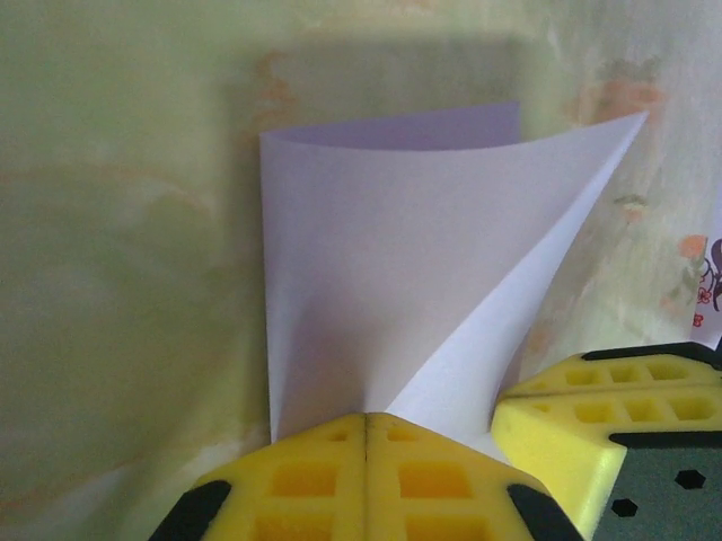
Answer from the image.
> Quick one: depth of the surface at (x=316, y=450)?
around 0.07 metres
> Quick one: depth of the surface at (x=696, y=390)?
around 0.12 metres
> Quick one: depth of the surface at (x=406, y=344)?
around 0.10 metres
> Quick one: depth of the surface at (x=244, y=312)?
around 0.07 metres
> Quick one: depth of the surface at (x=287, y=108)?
around 0.07 metres
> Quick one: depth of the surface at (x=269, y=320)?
around 0.08 metres
